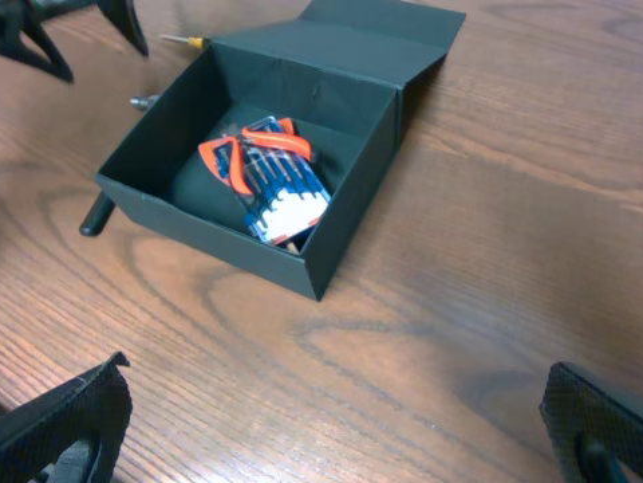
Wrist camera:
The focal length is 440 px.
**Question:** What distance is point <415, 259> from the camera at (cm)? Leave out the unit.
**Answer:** 37.6

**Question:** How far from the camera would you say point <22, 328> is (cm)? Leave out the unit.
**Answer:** 38.2

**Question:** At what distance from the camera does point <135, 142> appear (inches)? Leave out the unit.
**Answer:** 15.0

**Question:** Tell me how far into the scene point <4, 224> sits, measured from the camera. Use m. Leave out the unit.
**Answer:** 0.440

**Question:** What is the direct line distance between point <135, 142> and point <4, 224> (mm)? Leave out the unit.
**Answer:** 180

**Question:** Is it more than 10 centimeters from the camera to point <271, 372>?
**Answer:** yes

